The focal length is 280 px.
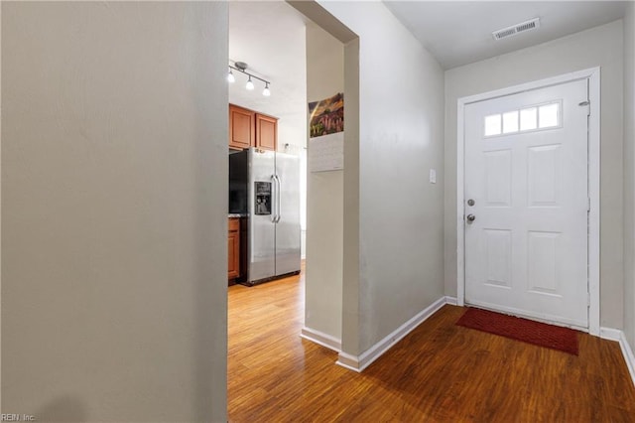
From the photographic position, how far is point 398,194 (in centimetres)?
224

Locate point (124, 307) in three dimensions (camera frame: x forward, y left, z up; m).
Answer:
(0.85, 0.58, -0.29)

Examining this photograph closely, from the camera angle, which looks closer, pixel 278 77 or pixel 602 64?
pixel 602 64

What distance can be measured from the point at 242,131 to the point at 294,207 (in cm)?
139

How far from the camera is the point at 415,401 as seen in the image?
1491mm

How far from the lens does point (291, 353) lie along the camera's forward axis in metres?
1.99

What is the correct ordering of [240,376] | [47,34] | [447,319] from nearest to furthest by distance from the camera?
[47,34] → [240,376] → [447,319]

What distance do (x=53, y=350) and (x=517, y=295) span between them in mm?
3223

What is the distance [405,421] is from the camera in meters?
1.36

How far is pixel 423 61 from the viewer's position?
2613mm

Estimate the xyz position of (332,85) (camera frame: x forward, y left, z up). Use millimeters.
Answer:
(2104, -114, 929)

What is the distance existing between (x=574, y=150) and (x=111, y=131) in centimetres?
318

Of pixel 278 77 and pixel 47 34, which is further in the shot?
pixel 278 77

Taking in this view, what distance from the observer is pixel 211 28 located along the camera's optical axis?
105 centimetres

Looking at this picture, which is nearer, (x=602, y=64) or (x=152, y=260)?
(x=152, y=260)

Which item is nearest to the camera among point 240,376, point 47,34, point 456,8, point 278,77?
point 47,34

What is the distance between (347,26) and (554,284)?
106 inches

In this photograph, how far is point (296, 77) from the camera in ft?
10.7

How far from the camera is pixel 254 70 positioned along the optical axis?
306cm

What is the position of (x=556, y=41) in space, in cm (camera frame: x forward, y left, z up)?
(248, -208, 149)

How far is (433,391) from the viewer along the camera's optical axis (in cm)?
157

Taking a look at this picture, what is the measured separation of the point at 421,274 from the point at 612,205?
61.2 inches

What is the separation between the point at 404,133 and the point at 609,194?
1.68 m
